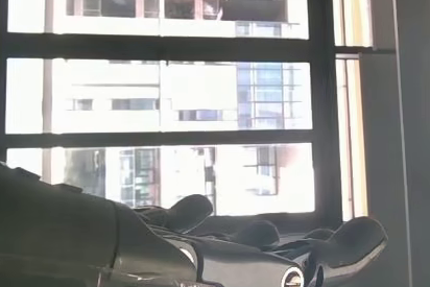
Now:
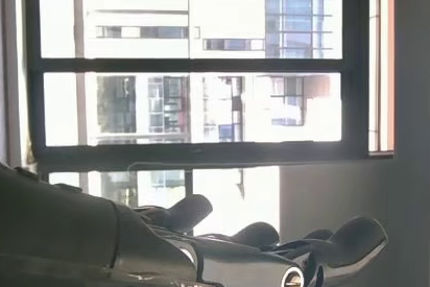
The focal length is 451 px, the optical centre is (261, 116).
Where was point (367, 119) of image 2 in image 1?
[340, 188]
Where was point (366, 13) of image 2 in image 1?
[334, 83]
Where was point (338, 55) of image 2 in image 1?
[308, 125]
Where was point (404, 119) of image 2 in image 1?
[377, 187]
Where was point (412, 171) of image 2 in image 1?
[388, 240]
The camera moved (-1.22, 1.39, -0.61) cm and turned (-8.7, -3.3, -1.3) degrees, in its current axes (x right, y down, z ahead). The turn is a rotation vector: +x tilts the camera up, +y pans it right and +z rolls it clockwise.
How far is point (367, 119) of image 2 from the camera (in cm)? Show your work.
Same point in image 1: (340, 188)
Lens distortion: small
Without the rotation = (340, 188) rotated by (8.7, 3.3, 1.3) degrees = (365, 121)
Parallax in x = 365 - 367 = -2 px, too small to triangulate
Depth: about 269.3 cm
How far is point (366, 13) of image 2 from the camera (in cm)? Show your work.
Same point in image 1: (334, 83)
Lens distortion: small
Without the rotation = (334, 83) rotated by (8.7, 3.3, 1.3) degrees = (365, 14)
Parallax in x = 365 - 366 = -1 px, too small to triangulate
Depth: about 262.0 cm
